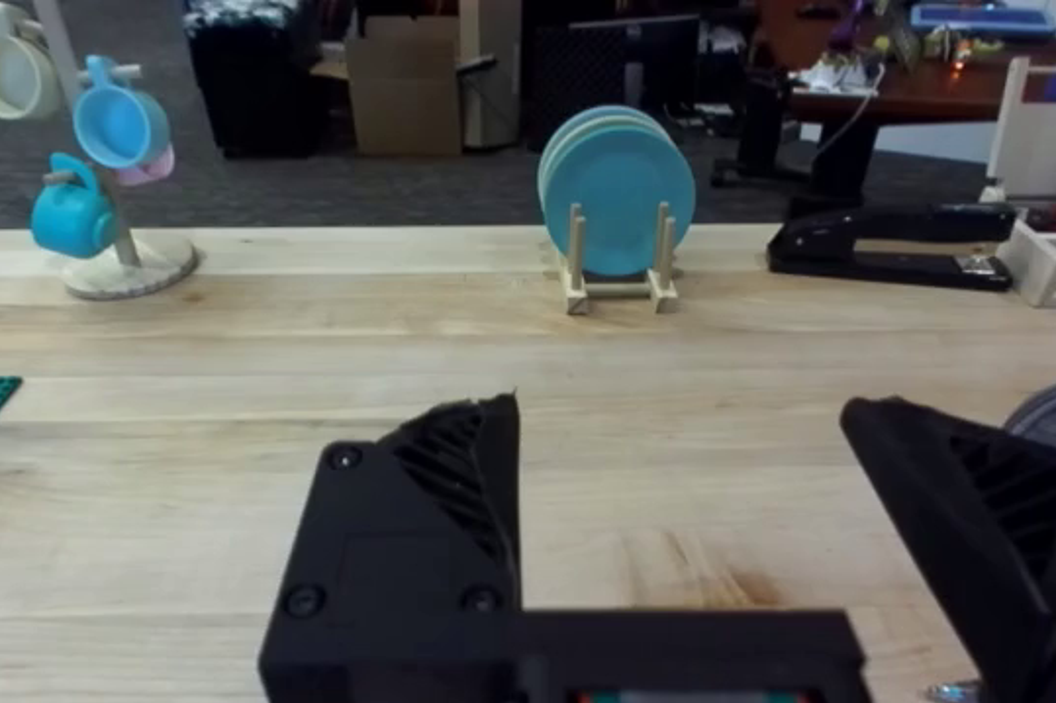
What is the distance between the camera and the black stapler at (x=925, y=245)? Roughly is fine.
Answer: 0.56 m
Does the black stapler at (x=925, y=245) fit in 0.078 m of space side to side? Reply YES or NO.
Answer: YES
